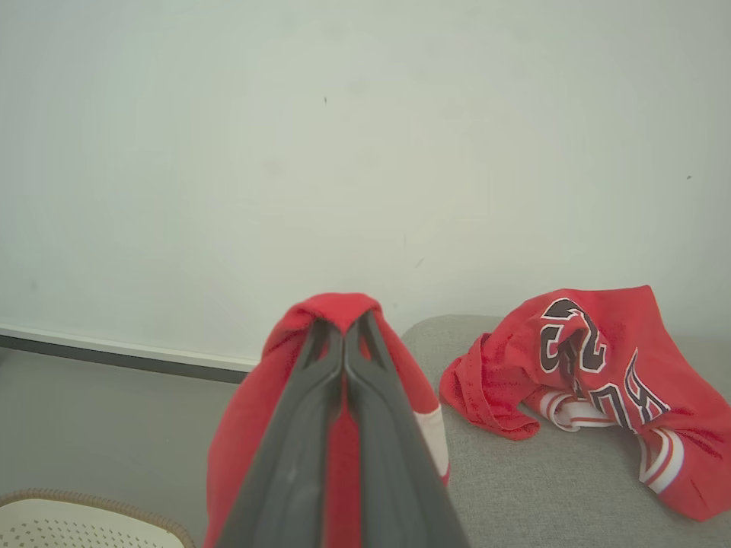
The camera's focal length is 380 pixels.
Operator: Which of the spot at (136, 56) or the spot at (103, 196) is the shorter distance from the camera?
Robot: The spot at (136, 56).
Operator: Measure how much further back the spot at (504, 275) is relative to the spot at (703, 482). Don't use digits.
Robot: Three hundred ninety-five millimetres.
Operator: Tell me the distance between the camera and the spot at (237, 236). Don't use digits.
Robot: Six hundred sixty-five millimetres.
